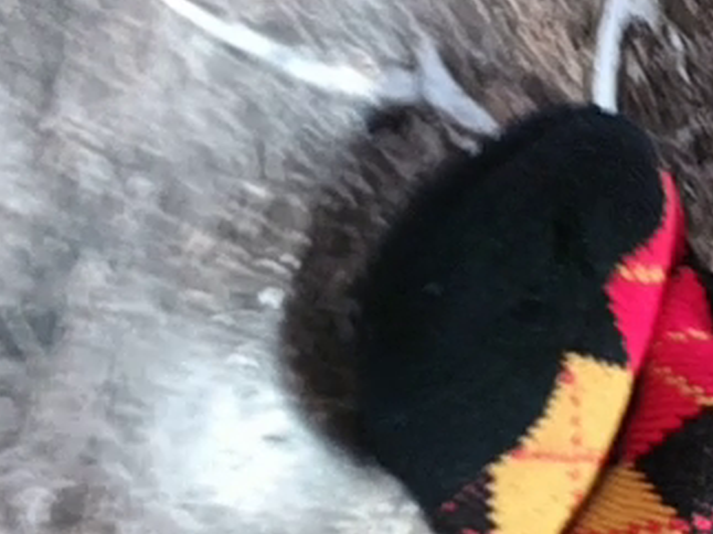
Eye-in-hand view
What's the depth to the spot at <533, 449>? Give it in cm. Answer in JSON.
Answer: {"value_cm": 10.6}
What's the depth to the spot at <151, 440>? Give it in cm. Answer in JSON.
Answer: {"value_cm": 9.6}
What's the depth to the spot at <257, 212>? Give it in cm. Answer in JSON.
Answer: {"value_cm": 10.5}
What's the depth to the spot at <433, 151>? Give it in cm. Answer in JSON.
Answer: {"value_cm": 12.1}
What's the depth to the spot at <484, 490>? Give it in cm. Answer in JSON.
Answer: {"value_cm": 10.4}
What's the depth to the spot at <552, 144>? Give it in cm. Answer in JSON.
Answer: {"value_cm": 11.6}
